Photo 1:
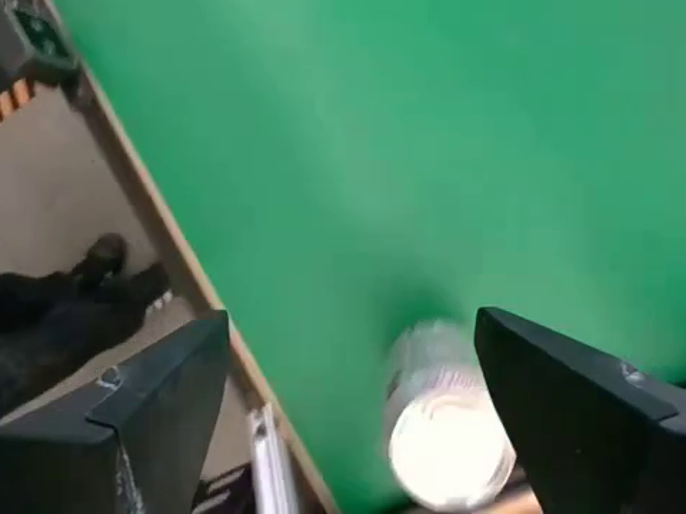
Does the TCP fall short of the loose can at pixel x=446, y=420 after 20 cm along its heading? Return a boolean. False
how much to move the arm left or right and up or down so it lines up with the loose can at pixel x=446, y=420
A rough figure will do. 5 cm right and 9 cm down, roughly.
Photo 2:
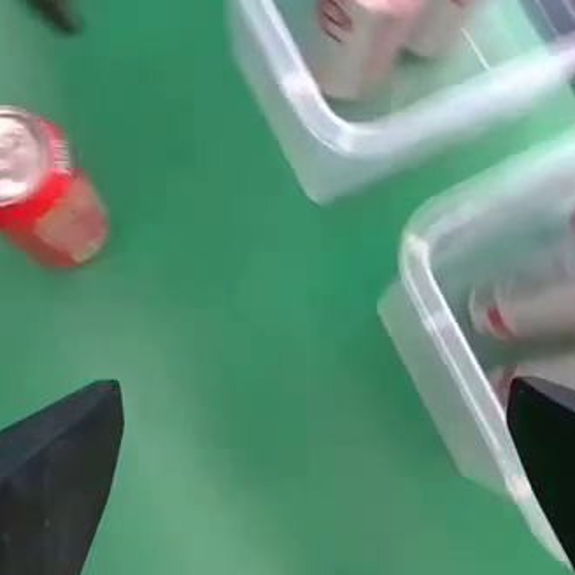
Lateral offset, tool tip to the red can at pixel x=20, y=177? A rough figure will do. Roughly 14 cm left for the red can at pixel x=20, y=177.
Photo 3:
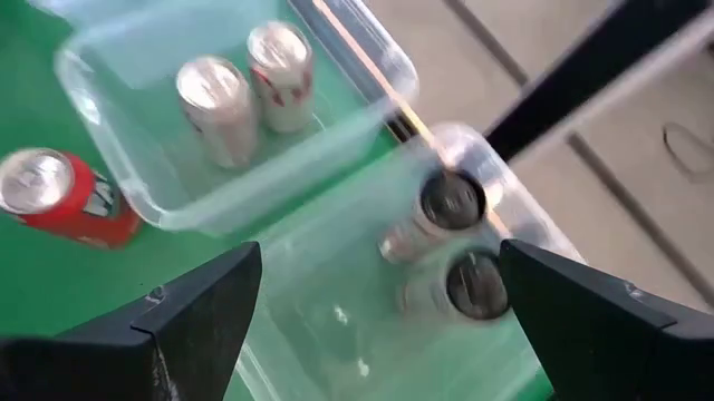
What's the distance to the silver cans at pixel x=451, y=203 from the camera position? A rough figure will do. The depth is 28 cm.
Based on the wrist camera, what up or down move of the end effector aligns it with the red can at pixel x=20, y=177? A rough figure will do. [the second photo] 2 cm up.
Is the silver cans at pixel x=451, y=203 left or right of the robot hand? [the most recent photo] Looks like right.
